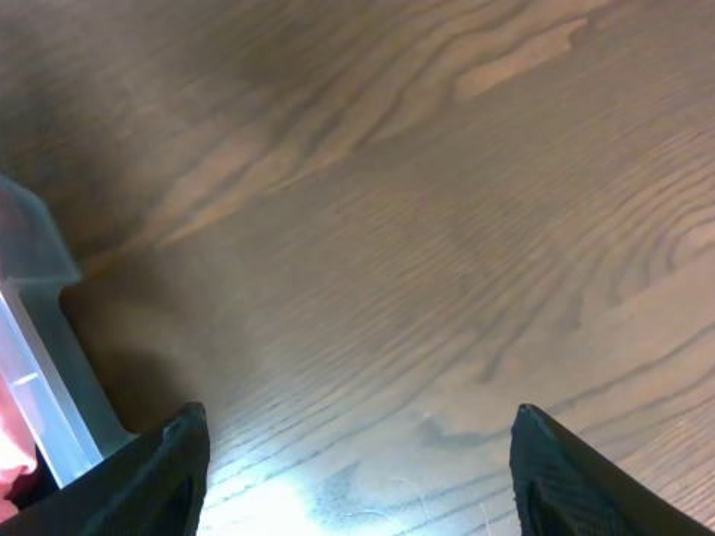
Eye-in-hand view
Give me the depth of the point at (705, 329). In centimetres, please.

35.0 centimetres, roughly.

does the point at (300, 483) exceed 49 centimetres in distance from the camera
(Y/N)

N

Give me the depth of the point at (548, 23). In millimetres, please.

Maybe 348 millimetres.

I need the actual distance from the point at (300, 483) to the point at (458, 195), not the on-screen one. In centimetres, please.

Just about 21.6 centimetres.

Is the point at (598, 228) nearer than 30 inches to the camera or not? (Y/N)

Y

